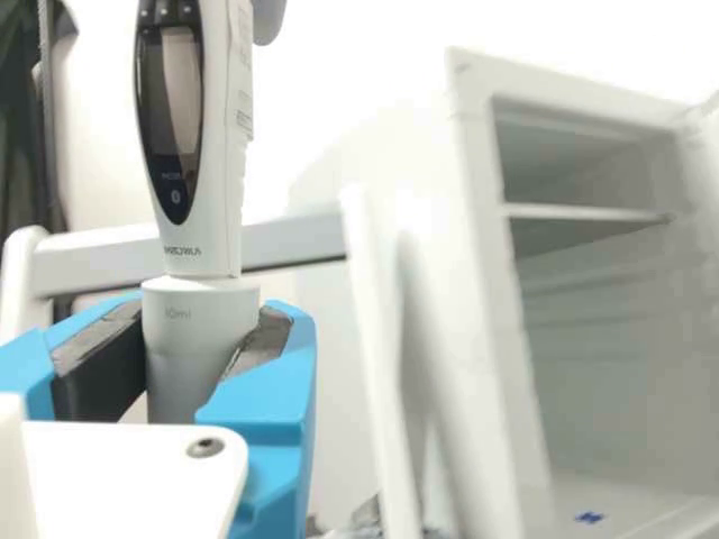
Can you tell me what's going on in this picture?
A gripper with blue and black fingers holds a white electronic pipette upright, with a white frame and an open white cabinet with a shelf blurred in the background.

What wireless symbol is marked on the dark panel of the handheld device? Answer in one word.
Bluetooth

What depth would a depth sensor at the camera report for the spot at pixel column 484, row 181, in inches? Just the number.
14.1

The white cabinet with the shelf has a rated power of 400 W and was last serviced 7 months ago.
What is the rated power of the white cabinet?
The white cabinet's rated power is 400 W.

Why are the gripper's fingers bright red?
They're blue, not red.

